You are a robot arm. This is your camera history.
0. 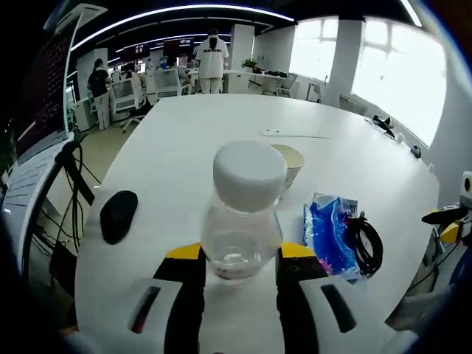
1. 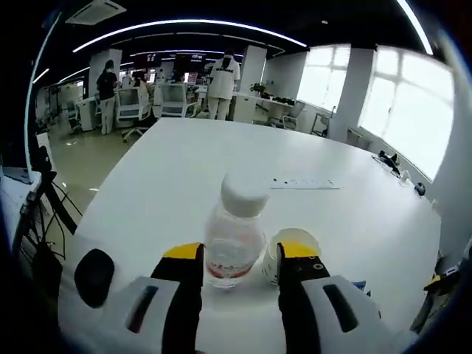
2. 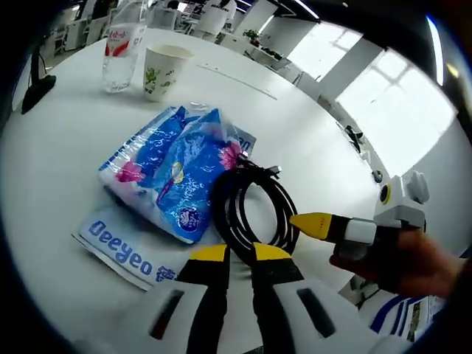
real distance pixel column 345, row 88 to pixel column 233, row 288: 3218 mm.
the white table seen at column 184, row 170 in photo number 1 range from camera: 405 mm.
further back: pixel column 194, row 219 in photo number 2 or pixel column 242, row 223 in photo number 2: Pixel column 242, row 223 in photo number 2.
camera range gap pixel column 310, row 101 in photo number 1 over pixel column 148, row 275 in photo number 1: 3403 mm.
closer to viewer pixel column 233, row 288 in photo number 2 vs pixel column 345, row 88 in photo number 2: Pixel column 233, row 288 in photo number 2.
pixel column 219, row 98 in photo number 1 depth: 2365 mm.
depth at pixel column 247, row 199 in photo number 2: 187 mm.
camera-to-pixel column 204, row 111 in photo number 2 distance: 164 mm.
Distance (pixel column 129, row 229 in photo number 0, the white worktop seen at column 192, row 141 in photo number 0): 285 mm.
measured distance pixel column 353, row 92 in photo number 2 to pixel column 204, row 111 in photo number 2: 3081 mm.
